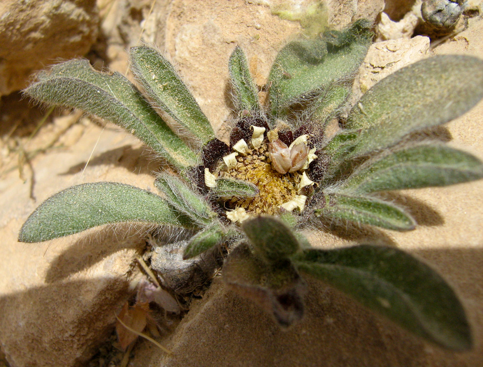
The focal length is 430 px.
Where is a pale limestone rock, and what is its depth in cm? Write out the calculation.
Position in the image: (387, 62)
Edge pixels: (349, 101), (425, 36)
Size in the image = √((425 - 349)² + (101 - 36)²) = 100 px
Actual size ≈ 2.0 cm
Depth = focal length · actual size / size in the image = 430 · 2.0 / 100 = 8.6 cm
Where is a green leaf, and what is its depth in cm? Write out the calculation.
Position in the image: (394, 289)
Edge pixels: (305, 250), (470, 331)
Size in the image = √((470 - 305)² + (331 - 250)²) = 184 px
Actual size ≈ 2.2 cm
Depth = focal length · actual size / size in the image = 430 · 2.2 / 184 = 5.1 cm
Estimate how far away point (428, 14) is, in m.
0.09
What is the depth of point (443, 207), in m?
0.07
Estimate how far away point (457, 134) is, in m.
0.07
